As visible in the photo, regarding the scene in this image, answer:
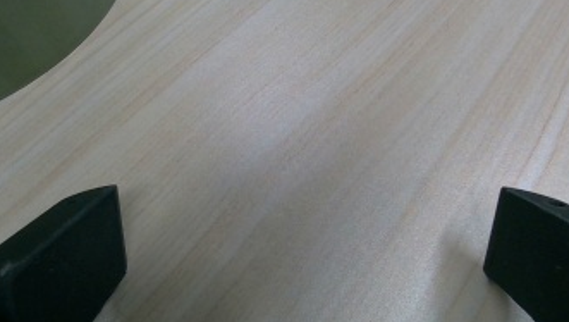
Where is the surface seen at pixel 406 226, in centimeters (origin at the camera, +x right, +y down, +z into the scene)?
(3.3, 1.8, 10.3)

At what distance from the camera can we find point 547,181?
11.1 centimetres

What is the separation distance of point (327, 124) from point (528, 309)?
0.069 meters

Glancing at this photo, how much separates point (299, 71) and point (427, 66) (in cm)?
4.4

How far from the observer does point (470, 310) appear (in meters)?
0.092

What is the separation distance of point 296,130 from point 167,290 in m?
0.059

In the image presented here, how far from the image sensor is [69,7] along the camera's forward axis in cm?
12.0

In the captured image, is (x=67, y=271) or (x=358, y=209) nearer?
(x=67, y=271)

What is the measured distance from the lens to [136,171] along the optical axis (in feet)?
0.354

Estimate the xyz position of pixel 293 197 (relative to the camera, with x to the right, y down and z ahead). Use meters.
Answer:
(0.002, 0.010, 0.106)

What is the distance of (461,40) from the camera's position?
13.7cm

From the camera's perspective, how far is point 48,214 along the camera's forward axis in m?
0.069

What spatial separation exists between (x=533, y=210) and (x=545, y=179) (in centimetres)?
4.6

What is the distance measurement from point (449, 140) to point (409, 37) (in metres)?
0.044

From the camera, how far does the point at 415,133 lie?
117 millimetres

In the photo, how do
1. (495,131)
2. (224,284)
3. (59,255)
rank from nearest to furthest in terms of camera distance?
(59,255) → (224,284) → (495,131)

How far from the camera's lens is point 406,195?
107 millimetres

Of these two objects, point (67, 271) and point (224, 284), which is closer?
point (67, 271)

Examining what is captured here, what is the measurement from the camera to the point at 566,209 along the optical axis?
7.3cm

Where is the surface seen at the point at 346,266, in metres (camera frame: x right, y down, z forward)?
(0.016, 0.027, 0.097)

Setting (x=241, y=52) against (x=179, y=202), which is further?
(x=241, y=52)

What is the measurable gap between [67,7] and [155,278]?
3.60 inches

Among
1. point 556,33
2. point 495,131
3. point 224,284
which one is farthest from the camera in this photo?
point 556,33
